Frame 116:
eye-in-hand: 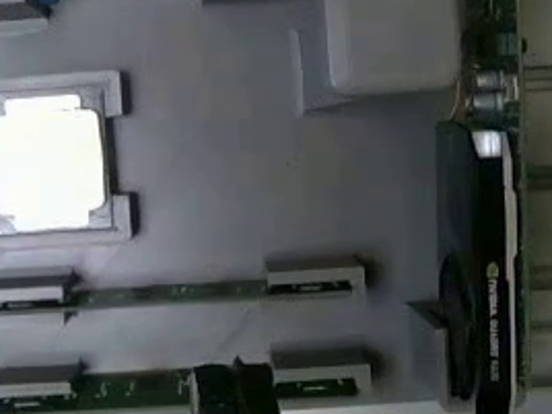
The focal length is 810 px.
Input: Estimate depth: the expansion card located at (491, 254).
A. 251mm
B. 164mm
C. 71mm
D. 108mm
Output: A. 251mm
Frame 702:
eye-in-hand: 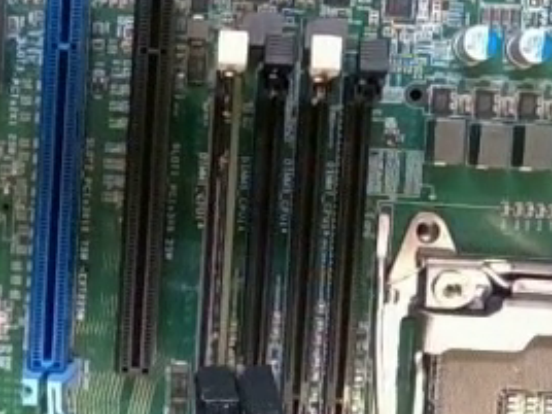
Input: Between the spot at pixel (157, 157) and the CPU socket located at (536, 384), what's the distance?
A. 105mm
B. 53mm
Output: A. 105mm
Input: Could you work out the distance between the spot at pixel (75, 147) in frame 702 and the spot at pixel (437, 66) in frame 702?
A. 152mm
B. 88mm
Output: B. 88mm
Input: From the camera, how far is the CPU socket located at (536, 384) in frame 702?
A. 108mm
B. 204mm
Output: B. 204mm
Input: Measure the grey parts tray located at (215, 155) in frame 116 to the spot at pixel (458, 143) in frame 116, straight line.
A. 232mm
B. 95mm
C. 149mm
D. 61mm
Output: B. 95mm
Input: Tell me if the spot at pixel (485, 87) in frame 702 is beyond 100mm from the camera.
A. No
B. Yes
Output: B. Yes
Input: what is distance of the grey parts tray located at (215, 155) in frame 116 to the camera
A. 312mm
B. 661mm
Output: A. 312mm
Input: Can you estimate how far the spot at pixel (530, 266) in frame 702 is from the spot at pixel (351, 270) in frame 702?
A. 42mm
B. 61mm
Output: A. 42mm
